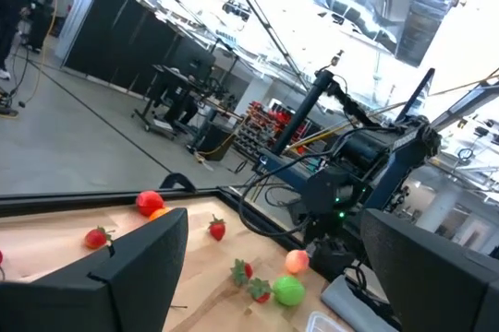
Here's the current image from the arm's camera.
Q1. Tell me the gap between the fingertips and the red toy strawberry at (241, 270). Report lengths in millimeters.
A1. 416 mm

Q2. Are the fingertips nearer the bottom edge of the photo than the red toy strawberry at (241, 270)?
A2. no

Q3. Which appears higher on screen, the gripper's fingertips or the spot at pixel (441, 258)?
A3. the gripper's fingertips

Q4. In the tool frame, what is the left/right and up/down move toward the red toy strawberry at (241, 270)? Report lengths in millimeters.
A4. 24 mm left and 273 mm down

